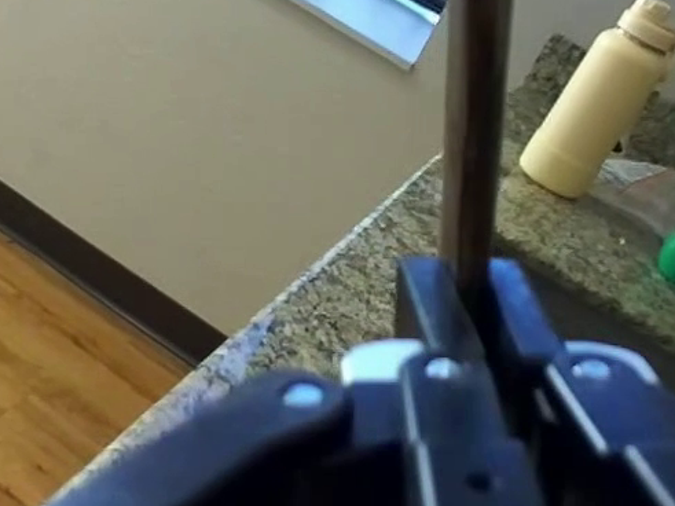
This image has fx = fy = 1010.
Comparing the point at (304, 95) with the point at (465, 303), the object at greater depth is the point at (304, 95).
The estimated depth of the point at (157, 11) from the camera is 7 ft.
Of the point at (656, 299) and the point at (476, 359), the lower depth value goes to the point at (476, 359).
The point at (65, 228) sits 8 ft from the camera.
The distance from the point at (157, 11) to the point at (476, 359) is 7 ft.
